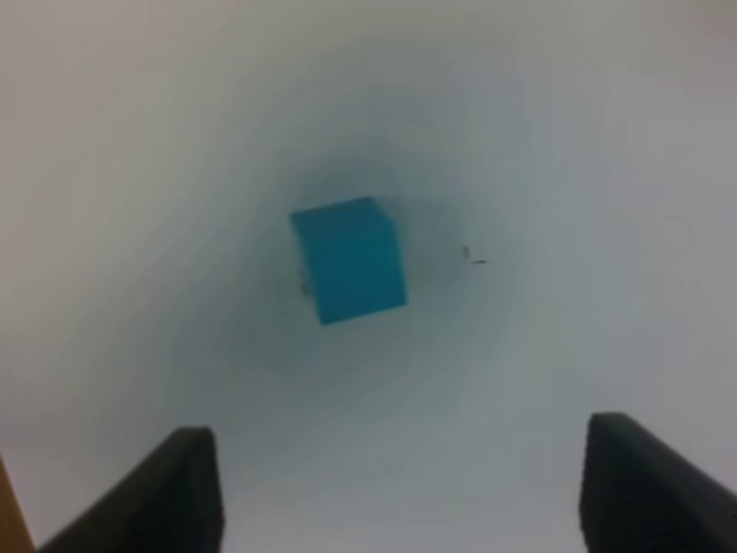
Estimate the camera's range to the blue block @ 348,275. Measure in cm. Around 30.0 cm.
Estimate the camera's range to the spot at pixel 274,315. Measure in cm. Around 34.6 cm.
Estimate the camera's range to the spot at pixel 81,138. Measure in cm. Around 29.3 cm.
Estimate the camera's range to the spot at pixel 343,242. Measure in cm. Around 29.4 cm.
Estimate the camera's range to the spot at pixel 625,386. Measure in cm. Around 41.9 cm.
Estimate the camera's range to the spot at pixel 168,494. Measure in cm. Around 9.5 cm.
